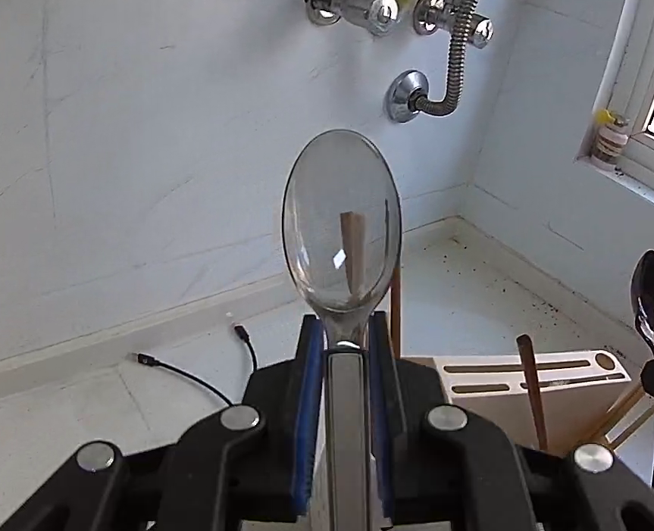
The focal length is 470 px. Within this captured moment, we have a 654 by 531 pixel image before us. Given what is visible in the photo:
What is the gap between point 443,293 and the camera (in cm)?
63.3

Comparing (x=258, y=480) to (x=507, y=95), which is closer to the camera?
(x=258, y=480)

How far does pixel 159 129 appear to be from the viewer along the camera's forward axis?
0.34 m

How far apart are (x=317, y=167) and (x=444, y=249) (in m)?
0.62

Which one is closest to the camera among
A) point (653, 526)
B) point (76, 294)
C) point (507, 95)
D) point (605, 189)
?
point (653, 526)

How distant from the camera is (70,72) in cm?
26.9

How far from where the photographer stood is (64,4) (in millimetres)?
236

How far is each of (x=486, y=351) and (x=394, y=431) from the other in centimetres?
51.1

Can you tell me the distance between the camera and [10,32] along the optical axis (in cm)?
22.3

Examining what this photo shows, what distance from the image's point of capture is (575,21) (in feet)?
1.66

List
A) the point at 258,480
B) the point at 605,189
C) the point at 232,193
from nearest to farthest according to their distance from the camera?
the point at 258,480 < the point at 232,193 < the point at 605,189

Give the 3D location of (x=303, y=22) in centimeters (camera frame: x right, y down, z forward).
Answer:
(-2.2, -21.0, 36.6)

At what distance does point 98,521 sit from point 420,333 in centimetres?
52.6

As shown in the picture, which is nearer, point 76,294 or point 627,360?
point 76,294

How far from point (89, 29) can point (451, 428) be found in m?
0.32

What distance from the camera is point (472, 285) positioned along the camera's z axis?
0.66m

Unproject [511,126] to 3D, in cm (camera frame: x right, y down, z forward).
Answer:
(27.5, -20.4, 63.5)

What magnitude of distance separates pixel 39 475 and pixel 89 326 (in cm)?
15.3

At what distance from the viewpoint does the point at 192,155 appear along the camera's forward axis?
0.38m

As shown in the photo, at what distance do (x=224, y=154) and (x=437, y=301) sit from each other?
1.167 ft

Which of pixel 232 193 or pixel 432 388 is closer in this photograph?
pixel 432 388

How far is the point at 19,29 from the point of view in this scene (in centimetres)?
22.6

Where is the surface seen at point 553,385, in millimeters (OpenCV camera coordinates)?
(148, 83, 275)
